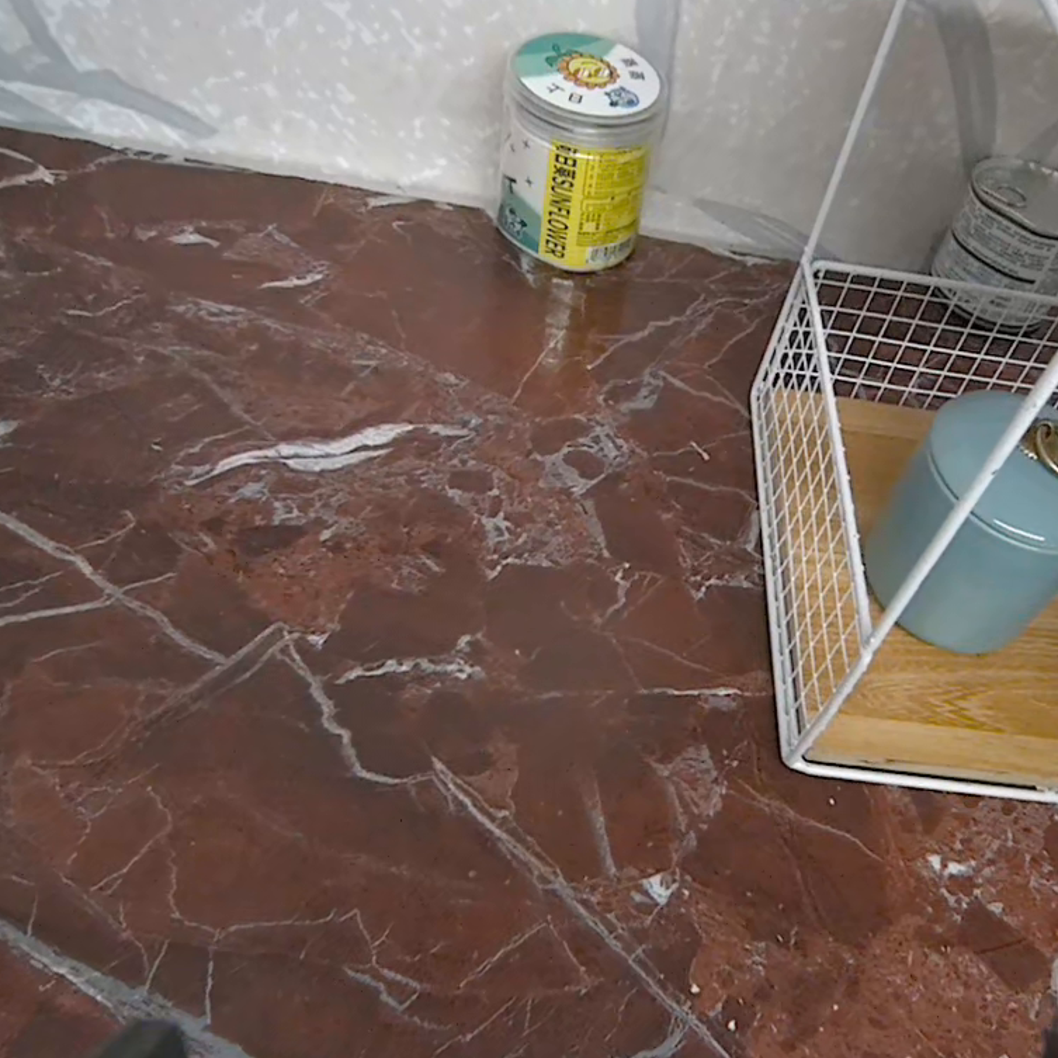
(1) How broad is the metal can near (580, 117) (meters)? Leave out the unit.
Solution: 0.076
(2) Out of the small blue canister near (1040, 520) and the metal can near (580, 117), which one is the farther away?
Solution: metal can
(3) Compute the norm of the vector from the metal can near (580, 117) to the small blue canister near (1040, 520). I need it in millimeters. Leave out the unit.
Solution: 277
